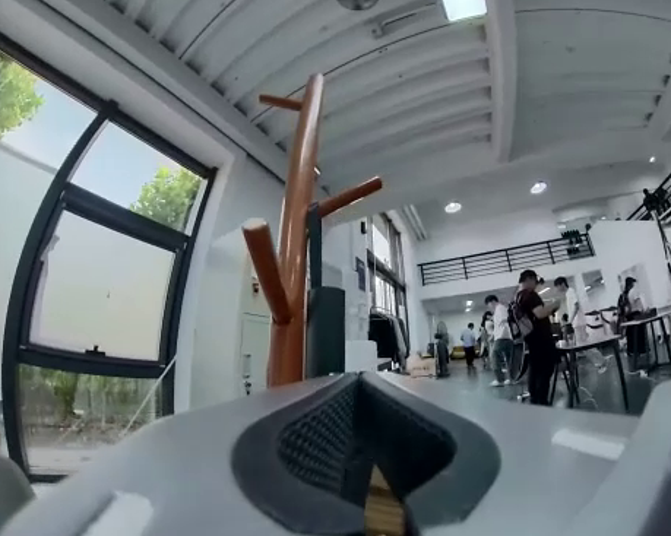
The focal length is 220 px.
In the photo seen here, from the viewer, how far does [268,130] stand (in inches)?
66.15

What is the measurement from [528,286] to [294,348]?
2.900m

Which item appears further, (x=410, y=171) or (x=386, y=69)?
(x=410, y=171)

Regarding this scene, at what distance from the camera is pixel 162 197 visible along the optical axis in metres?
1.340

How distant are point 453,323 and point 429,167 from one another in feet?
16.489

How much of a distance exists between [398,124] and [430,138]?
32.6 centimetres

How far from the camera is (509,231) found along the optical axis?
4444 millimetres

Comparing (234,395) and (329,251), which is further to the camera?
(329,251)

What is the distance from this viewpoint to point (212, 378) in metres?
0.938

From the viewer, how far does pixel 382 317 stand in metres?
3.279

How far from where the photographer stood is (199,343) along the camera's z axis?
42.39 inches

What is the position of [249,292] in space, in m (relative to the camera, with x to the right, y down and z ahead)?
(-0.404, 0.115, 1.010)

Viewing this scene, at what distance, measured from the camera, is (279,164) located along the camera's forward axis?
1.840 meters

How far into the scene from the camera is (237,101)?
4.587ft

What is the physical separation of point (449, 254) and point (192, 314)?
555.5cm

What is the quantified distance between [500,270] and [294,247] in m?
5.992

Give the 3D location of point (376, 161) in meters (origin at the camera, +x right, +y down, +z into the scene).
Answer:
(0.383, -1.047, 2.003)

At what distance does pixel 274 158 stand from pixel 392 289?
14.587 ft

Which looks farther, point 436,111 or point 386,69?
point 436,111

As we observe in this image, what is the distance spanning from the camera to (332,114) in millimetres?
1540

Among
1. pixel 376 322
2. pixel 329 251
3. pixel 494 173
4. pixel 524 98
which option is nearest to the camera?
pixel 524 98

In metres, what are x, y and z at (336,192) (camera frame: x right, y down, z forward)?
(0.007, -0.883, 2.488)

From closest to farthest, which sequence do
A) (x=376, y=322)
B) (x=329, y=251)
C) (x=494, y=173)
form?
(x=494, y=173), (x=329, y=251), (x=376, y=322)
